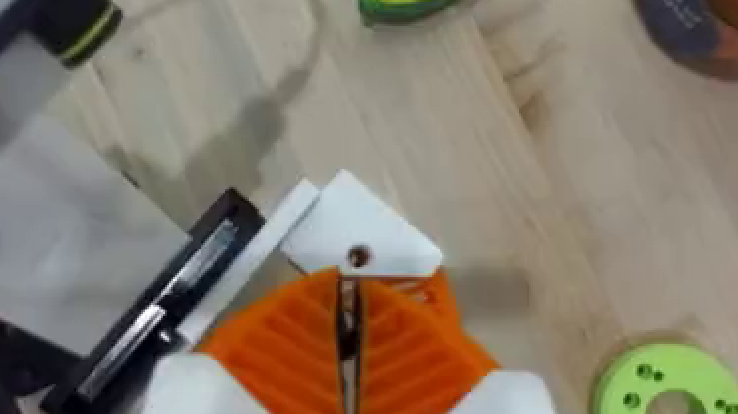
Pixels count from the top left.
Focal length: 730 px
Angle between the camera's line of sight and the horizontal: 85°
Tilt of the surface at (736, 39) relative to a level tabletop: 86°
